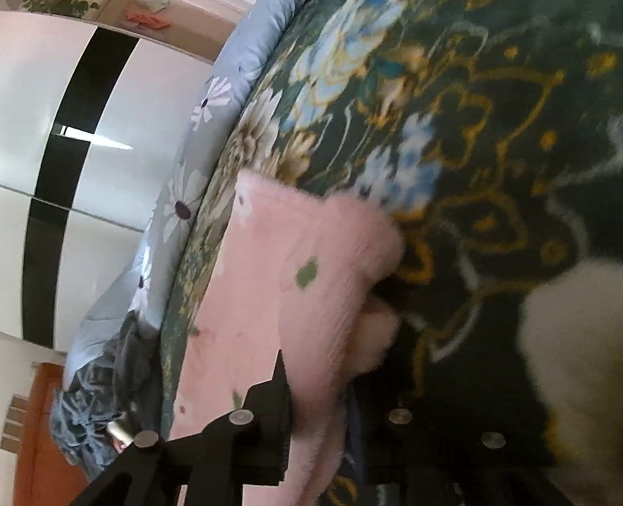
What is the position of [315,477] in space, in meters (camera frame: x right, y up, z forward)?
(0.001, -0.087, 0.098)

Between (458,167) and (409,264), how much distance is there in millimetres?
43

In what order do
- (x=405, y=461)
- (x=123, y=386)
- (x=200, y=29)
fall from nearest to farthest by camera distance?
(x=405, y=461), (x=123, y=386), (x=200, y=29)

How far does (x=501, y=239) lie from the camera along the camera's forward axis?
0.280ft

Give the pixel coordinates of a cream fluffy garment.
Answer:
(620, 376)

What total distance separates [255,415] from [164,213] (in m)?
0.597

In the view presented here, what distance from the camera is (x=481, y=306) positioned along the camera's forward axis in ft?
0.284

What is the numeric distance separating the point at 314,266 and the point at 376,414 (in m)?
0.052

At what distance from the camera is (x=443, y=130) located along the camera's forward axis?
0.117 meters

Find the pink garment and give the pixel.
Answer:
[287, 285]

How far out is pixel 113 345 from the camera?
1.814 feet

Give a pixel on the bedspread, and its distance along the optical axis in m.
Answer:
[494, 109], 0.095 m

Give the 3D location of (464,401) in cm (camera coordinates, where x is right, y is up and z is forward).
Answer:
(4.8, -4.6, 8.0)

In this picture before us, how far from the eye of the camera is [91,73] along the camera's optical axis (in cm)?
114.2

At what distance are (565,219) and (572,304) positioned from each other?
0.080 ft

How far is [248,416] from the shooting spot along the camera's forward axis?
0.073m

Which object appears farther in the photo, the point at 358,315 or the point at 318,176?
the point at 318,176

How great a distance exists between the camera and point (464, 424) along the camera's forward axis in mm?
78

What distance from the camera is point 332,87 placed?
22.9cm

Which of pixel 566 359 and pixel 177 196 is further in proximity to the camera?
pixel 177 196
